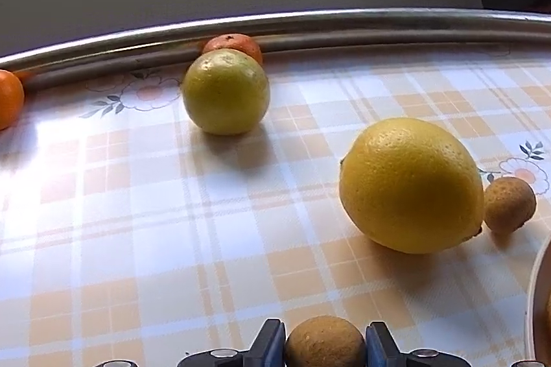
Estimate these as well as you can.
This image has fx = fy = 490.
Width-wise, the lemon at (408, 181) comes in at 5.8 centimetres.
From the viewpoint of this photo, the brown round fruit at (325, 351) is 13.7 centimetres away.
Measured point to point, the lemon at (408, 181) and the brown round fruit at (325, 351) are 7.4 centimetres apart.
